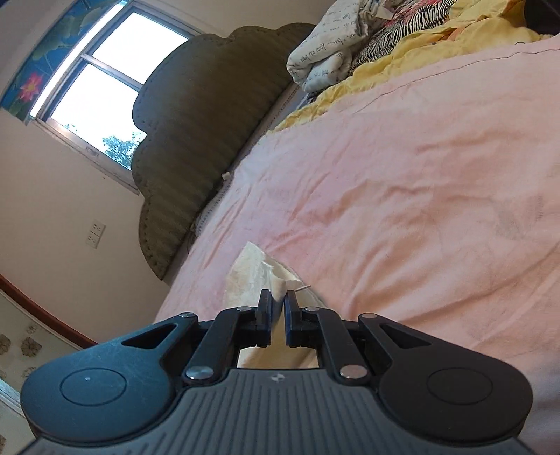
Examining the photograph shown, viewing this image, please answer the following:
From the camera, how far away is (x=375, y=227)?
21.5 cm

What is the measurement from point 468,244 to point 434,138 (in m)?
0.127

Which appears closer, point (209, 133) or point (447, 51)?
point (447, 51)

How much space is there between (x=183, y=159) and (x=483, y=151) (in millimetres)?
1528

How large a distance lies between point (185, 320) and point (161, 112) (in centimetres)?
161.1

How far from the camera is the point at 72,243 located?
129.3cm

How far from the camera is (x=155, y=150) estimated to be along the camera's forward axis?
134.4 centimetres

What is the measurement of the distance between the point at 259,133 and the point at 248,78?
41.1 cm

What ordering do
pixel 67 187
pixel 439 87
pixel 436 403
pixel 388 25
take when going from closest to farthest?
pixel 436 403, pixel 439 87, pixel 388 25, pixel 67 187

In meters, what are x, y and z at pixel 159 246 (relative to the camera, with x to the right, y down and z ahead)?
(-0.768, 0.063, 1.464)

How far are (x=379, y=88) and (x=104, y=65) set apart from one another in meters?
1.866

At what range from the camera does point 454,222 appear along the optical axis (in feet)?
0.467

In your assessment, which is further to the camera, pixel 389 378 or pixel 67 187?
pixel 67 187

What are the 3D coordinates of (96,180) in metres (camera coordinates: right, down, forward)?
(-1.180, -0.354, 1.292)

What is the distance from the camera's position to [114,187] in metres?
1.344

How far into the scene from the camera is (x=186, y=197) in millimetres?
1466

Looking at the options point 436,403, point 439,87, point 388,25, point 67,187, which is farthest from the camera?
point 67,187

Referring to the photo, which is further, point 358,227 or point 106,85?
point 106,85

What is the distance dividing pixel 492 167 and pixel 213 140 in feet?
5.042

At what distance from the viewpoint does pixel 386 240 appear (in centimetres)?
19.2

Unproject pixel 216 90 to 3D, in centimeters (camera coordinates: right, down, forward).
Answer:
(-41.8, -91.0, 139.0)

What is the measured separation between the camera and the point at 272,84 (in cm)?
149.7

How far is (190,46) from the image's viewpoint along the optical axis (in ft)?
4.139
